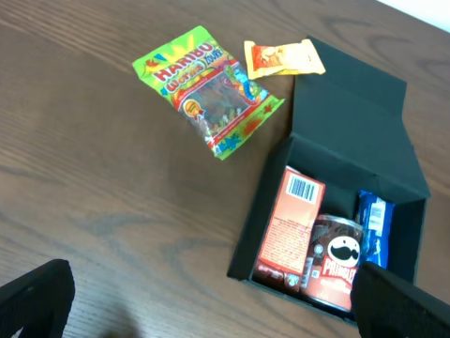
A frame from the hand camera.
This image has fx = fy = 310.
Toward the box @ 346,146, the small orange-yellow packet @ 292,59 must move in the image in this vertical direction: down.
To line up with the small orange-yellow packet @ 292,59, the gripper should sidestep right.
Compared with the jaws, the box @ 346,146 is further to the right in the image.
